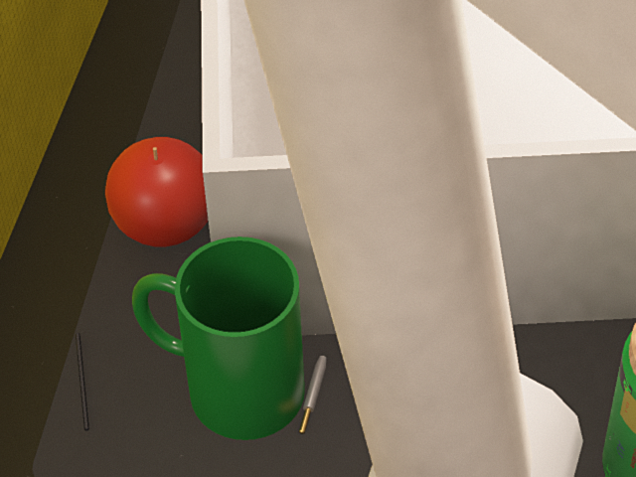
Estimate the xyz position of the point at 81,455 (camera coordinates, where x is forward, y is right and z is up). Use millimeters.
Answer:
(1115, -148, -136)

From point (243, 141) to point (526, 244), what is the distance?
258mm

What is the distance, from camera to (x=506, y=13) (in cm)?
59.3

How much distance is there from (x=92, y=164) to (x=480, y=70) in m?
0.860

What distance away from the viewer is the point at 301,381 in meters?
1.116

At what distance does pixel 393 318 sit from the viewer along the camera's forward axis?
790 millimetres

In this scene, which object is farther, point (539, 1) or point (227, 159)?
point (227, 159)

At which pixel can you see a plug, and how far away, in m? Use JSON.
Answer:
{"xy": [313, 392], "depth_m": 1.132}

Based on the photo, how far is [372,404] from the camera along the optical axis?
86.0cm

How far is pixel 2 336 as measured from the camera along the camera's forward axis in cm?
192.8

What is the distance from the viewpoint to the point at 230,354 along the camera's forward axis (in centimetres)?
104.4

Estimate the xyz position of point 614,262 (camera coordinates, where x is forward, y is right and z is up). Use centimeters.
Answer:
(112.1, 18.7, -1.5)

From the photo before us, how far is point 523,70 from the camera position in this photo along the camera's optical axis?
51.41 inches

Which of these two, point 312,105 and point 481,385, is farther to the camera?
point 481,385

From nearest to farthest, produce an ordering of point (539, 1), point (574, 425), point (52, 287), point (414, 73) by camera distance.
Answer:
1. point (539, 1)
2. point (414, 73)
3. point (574, 425)
4. point (52, 287)

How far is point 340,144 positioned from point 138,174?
18.81 inches

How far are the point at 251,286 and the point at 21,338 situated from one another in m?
0.867

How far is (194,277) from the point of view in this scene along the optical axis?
107.9 centimetres
